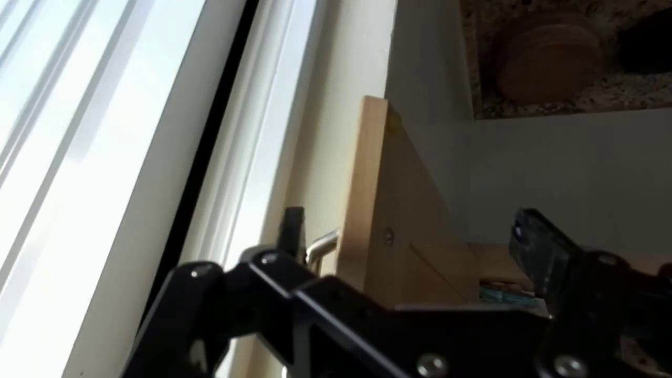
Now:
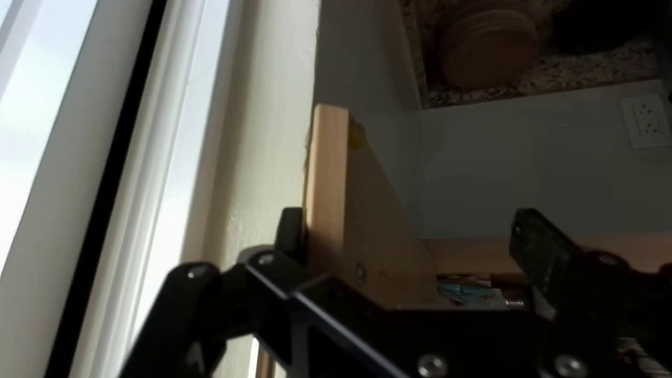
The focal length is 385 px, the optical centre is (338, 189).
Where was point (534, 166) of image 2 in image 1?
[587, 184]
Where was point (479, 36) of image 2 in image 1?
[539, 50]
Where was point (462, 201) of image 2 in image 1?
[509, 214]
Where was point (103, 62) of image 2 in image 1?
[203, 58]
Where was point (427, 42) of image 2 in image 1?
[484, 54]
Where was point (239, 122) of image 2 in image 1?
[316, 115]
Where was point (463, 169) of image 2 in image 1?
[512, 182]
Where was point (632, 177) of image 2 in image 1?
out of view
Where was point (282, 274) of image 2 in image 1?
on the gripper
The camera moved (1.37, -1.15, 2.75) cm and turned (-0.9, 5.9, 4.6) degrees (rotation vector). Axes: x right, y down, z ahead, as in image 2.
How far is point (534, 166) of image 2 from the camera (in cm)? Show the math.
Same point in image 1: (587, 184)
Lens distortion: small
With the camera's turn undone = (587, 184) rotated by (0.9, -5.9, -4.6) degrees = (533, 161)
Disparity in y = 161 - 166 = -5 px, too small to triangulate
Depth ≈ 79.4 cm
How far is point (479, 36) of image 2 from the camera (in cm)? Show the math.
Same point in image 1: (539, 50)
Lens distortion: small
With the camera's turn undone = (539, 50) rotated by (0.9, -5.9, -4.6) degrees = (481, 36)
Disparity in x = 481 - 479 = 2 px, too small to triangulate
Depth ≈ 70.7 cm
